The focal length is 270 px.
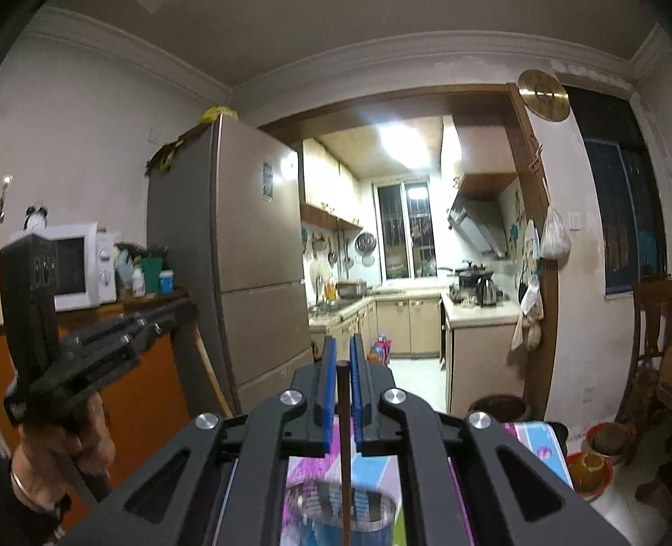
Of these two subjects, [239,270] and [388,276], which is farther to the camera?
[388,276]

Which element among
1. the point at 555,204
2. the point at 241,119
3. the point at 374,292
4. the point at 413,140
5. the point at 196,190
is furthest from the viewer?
the point at 374,292

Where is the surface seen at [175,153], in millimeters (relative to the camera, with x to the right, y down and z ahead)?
(-751, -558, 1020)

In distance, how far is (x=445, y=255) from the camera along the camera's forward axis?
333.6cm

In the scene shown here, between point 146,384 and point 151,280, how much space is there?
0.387 meters

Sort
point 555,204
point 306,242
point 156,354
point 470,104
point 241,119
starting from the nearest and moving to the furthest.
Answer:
point 156,354 → point 555,204 → point 470,104 → point 241,119 → point 306,242

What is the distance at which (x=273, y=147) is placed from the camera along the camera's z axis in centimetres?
117.7

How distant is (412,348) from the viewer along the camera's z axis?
3021mm

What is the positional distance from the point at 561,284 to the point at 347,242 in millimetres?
2833

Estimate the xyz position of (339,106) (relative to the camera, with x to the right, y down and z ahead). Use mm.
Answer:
(17, -988, 1396)

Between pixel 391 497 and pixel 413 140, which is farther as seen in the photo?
pixel 413 140

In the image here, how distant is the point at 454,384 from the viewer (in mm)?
1508

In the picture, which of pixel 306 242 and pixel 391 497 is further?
pixel 306 242

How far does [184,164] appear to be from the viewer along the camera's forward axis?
0.981m

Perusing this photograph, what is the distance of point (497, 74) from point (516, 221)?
1003 millimetres

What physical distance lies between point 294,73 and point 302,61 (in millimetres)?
103

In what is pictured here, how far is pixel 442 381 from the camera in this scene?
2.315m

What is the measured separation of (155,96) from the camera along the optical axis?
42.26 inches

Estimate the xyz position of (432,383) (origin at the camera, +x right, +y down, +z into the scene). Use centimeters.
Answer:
(90.9, 105.1, 231.7)

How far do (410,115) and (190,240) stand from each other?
4.717 ft

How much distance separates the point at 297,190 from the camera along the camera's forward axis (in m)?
1.368

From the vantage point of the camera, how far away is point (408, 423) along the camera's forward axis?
6.5 centimetres

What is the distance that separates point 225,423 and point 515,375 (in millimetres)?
1842
